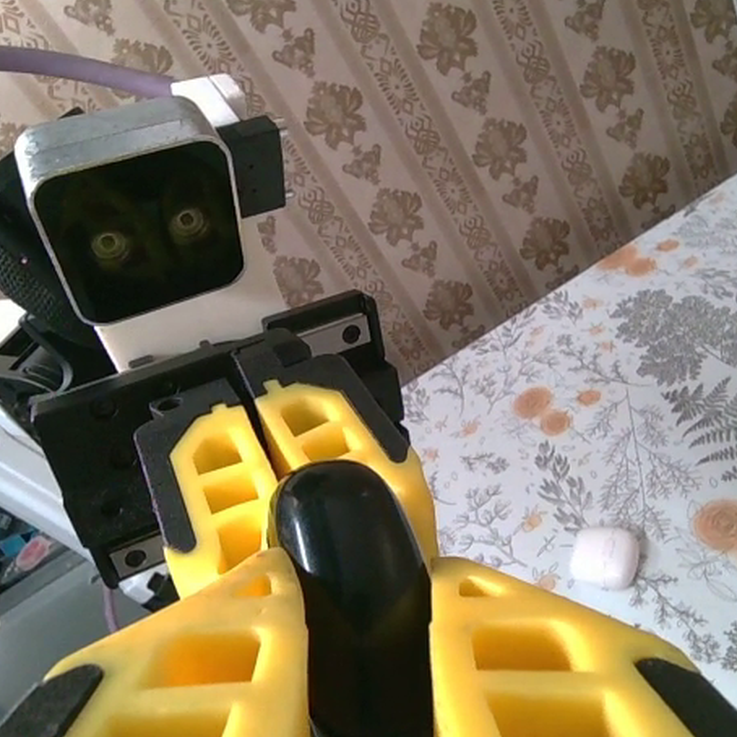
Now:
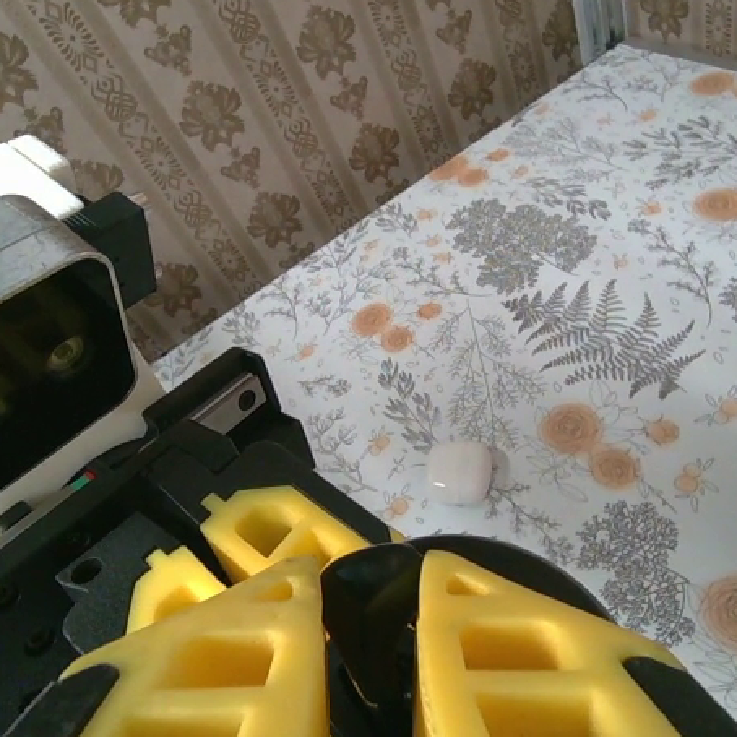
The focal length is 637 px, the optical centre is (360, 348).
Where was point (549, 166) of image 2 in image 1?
[720, 257]
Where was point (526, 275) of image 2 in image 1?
[689, 367]
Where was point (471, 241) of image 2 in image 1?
[634, 330]
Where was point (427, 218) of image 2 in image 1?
[592, 306]
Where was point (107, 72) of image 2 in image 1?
[312, 185]
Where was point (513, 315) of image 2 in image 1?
[672, 407]
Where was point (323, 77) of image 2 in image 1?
[497, 178]
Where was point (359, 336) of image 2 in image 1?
[519, 418]
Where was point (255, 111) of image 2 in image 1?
[434, 210]
